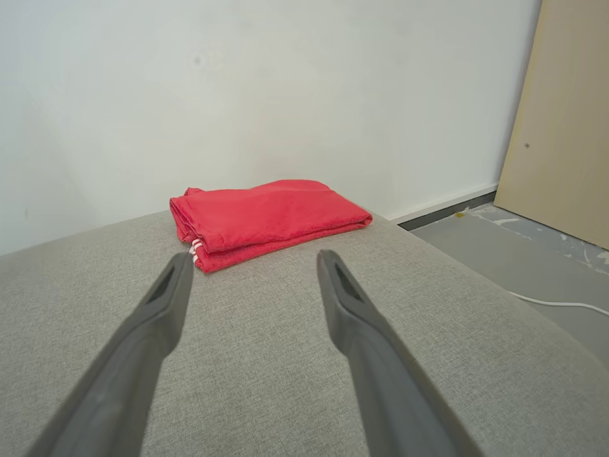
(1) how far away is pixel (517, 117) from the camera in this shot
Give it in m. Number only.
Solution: 0.974
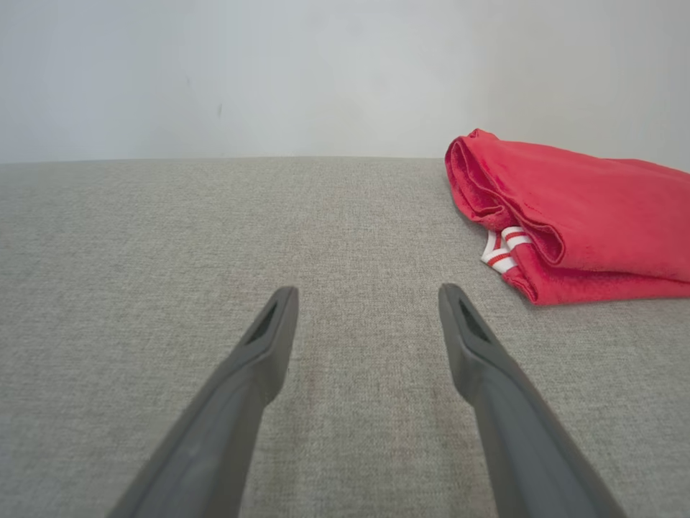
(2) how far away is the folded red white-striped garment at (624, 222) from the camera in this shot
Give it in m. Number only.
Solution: 0.170
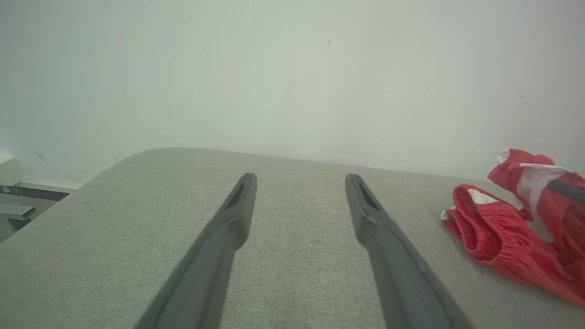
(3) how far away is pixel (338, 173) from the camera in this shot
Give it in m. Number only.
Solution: 0.435
